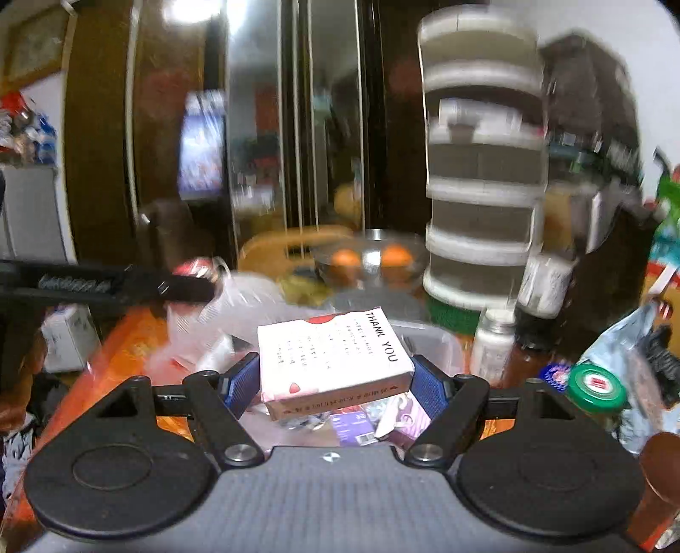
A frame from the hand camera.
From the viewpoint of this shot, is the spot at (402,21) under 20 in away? no
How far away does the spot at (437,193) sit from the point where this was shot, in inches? 21.0 in
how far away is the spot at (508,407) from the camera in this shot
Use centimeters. 8.0 cm
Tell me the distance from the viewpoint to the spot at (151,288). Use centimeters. 12.9 cm
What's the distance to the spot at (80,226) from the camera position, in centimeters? 93.1 cm
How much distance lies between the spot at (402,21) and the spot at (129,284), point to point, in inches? 59.3 in
